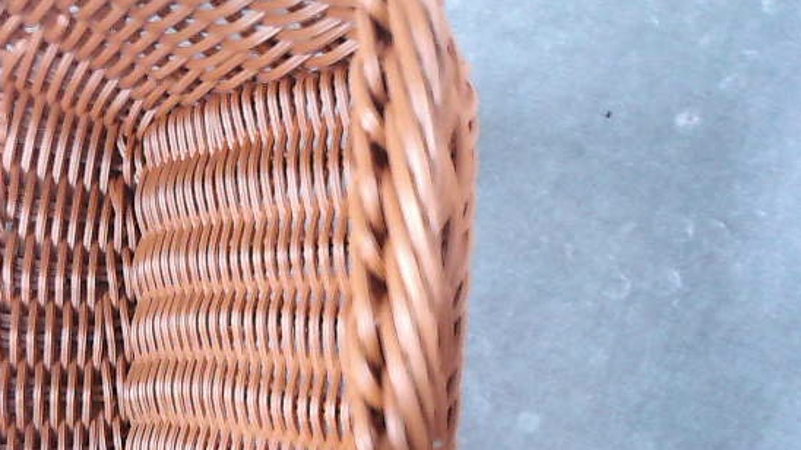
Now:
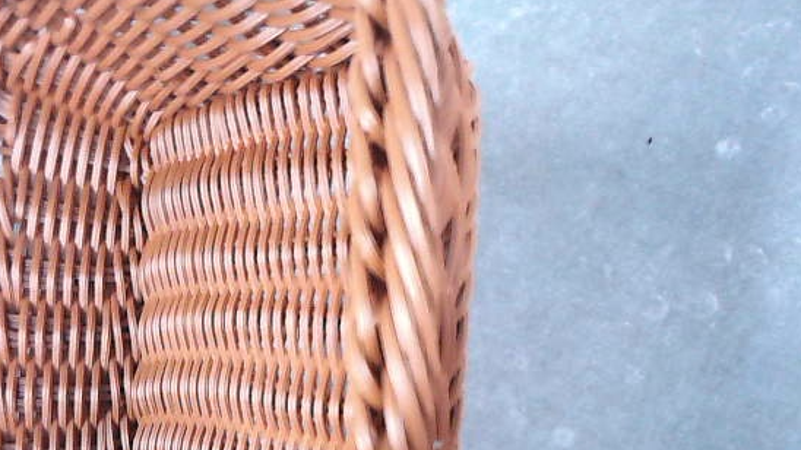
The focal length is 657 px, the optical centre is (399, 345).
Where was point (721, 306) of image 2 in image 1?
[683, 282]
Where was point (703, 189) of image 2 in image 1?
[663, 163]
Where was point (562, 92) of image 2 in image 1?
[518, 67]
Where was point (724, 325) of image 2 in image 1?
[686, 301]
